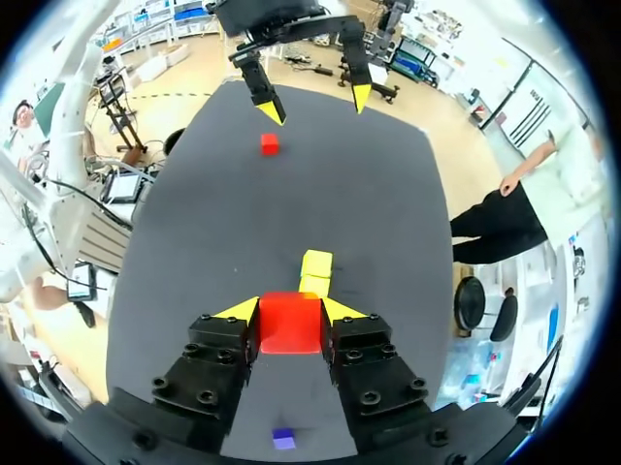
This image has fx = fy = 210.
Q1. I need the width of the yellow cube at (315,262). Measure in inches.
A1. 1.4 inches

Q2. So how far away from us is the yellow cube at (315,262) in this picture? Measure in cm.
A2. 24.2 centimetres

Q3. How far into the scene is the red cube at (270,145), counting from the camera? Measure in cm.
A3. 38.0 centimetres

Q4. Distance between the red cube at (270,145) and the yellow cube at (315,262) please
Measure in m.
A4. 0.254 metres

